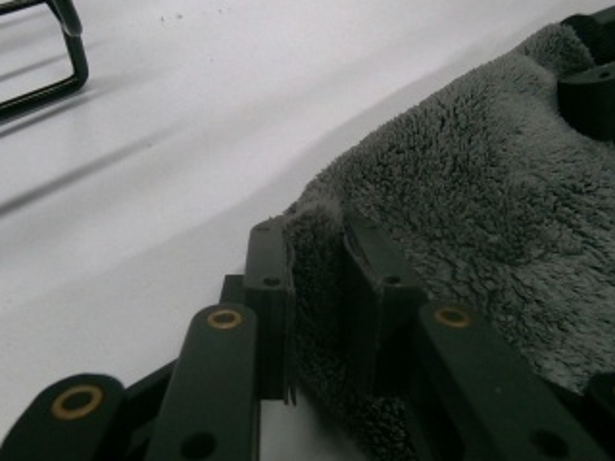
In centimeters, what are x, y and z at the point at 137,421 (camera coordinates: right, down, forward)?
(-2.5, 2.8, 5.9)

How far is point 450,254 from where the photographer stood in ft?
0.324

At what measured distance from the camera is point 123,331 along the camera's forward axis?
9.9 centimetres

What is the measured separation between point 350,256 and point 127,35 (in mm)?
110

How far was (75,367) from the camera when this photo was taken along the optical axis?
3.67 inches

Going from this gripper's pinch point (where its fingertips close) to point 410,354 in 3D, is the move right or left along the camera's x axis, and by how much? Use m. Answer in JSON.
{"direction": "right", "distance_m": 0.018}

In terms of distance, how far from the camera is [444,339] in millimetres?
62

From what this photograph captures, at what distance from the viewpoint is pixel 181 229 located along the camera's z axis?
11.3cm

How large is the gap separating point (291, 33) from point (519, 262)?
0.361 feet

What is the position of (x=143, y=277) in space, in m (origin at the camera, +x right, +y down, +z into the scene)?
(-0.043, 0.012, 0.105)

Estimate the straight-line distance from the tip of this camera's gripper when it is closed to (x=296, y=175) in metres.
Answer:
0.029

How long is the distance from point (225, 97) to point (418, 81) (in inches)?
2.91

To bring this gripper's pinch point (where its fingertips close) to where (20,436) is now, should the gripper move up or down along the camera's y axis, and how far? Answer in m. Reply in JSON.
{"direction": "down", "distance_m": 0.018}

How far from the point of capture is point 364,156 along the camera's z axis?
0.100 m

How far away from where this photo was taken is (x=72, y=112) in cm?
11.7

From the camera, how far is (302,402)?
0.092 m

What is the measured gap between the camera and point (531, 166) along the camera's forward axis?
0.363ft

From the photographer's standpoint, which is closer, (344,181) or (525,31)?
(344,181)

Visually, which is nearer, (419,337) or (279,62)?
(419,337)

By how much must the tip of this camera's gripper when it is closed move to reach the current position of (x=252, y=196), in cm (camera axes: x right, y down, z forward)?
(-1.6, -1.7, 0.9)

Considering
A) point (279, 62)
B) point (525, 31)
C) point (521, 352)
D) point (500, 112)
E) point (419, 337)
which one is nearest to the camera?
point (419, 337)

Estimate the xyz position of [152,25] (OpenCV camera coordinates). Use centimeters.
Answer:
(-5.3, -7.0, 13.7)

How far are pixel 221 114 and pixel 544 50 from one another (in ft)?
0.341

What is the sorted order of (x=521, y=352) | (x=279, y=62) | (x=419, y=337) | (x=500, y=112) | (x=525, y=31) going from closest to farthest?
(x=419, y=337), (x=521, y=352), (x=500, y=112), (x=279, y=62), (x=525, y=31)

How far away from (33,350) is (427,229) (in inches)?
3.80

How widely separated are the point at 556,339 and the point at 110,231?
11.0 cm

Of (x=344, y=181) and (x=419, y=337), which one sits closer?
(x=419, y=337)
